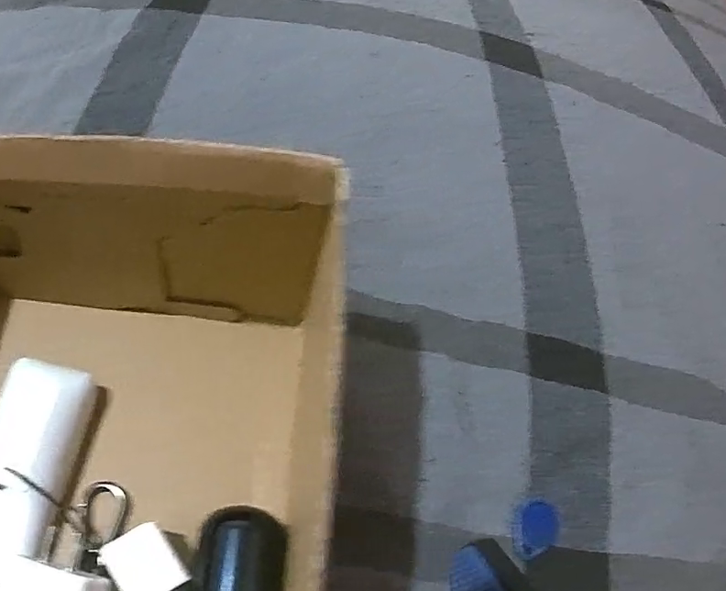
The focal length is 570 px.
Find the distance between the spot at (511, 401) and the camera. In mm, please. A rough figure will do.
roughly 295 mm

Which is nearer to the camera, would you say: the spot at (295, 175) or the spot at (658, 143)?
the spot at (295, 175)

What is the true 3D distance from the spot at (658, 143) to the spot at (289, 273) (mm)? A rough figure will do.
roughly 395 mm

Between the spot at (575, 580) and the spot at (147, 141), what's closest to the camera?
the spot at (147, 141)

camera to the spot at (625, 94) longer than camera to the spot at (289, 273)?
yes

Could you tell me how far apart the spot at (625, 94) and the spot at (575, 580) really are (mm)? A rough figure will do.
roughly 441 mm

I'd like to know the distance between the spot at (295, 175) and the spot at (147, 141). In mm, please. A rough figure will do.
roughly 57 mm

